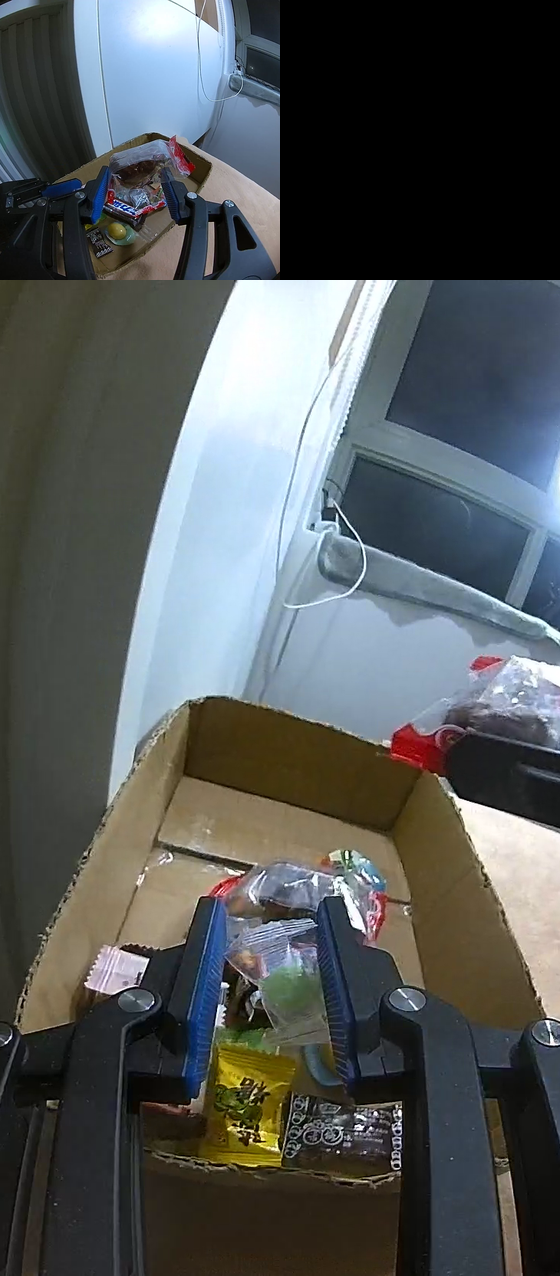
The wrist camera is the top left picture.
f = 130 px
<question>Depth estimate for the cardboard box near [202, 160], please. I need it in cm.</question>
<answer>23.3</answer>
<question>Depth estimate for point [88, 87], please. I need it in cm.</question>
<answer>17.1</answer>
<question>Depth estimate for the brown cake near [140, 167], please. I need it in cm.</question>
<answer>9.6</answer>
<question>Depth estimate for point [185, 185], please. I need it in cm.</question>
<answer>25.5</answer>
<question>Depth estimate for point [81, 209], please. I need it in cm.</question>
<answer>6.6</answer>
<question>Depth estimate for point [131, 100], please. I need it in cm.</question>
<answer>24.6</answer>
